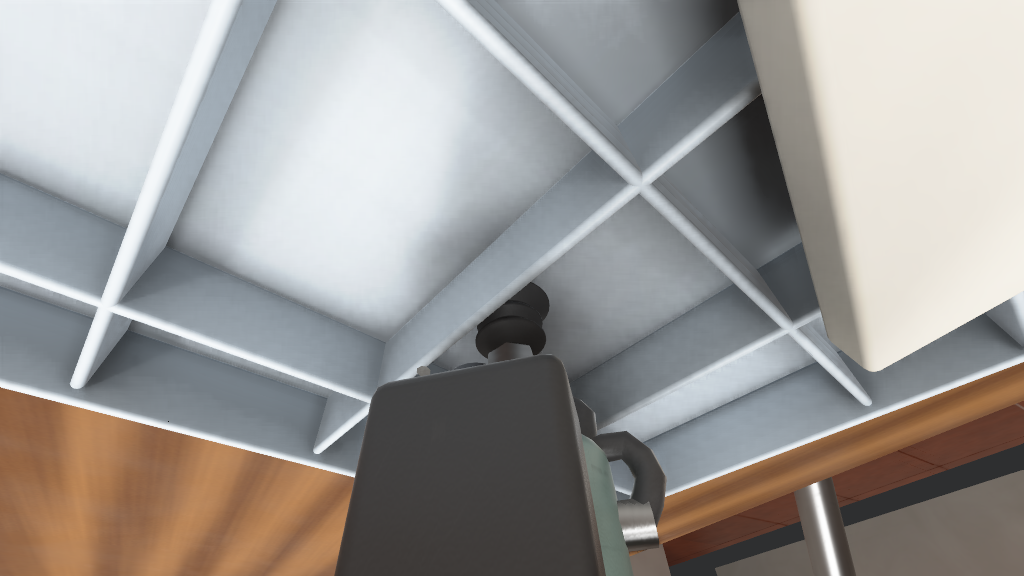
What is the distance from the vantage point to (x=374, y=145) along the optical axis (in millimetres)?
93

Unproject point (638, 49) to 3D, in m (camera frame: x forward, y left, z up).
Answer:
(0.083, -0.024, 0.046)

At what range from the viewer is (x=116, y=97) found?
0.275ft

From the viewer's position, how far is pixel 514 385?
0.063m

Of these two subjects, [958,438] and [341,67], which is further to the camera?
[958,438]

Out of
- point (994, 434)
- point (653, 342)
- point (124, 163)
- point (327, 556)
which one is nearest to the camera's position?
point (124, 163)

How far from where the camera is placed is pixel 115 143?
9.0cm

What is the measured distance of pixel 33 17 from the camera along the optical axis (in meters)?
0.074

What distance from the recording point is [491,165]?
9.8 cm

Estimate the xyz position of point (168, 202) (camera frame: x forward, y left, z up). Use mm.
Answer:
(83, 66, 17)

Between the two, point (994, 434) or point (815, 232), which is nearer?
point (815, 232)

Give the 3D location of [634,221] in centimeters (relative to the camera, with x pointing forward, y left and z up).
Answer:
(11.1, -3.2, 1.7)

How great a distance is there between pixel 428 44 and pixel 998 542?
3.927 meters

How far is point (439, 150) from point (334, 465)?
11.4cm

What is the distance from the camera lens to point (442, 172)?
99 mm

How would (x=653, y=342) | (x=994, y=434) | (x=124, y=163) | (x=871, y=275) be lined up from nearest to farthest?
(x=871, y=275)
(x=124, y=163)
(x=653, y=342)
(x=994, y=434)

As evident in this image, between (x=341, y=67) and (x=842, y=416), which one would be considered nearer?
(x=341, y=67)

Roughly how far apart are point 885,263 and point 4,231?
162 mm

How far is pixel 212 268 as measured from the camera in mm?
113

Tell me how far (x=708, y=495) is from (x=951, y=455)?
3.034 m

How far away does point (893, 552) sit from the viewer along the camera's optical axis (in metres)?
2.797

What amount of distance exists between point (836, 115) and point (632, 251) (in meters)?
0.069

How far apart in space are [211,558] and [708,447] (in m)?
0.344
